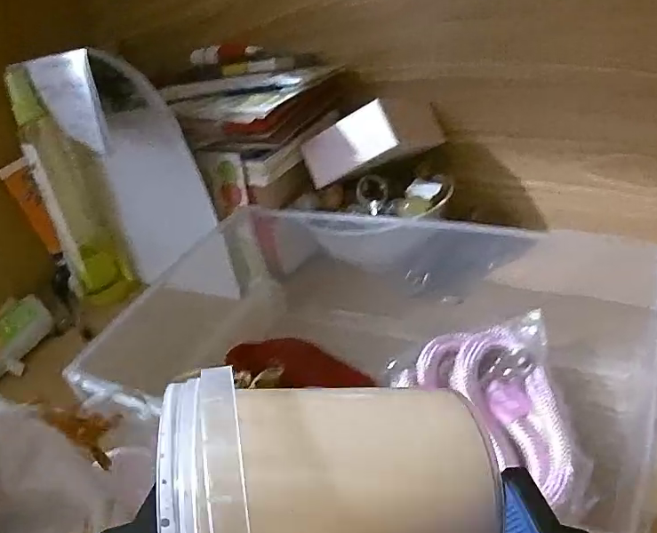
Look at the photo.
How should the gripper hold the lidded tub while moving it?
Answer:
Grip its sides firmly without crushing it.
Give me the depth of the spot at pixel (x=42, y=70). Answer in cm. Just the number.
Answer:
33.7
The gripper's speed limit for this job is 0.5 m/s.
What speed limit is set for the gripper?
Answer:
0.5 m/s
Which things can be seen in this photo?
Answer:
A lidded tub, a clear plastic bin, a bagged pink-purple cord, something red, a stack of books or papers, a small box and a yellow-green bottle are in view.
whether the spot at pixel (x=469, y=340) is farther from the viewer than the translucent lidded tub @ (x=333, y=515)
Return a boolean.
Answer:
true
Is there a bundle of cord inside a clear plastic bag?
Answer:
Yes, a coiled cord sits in a clear plastic bag.
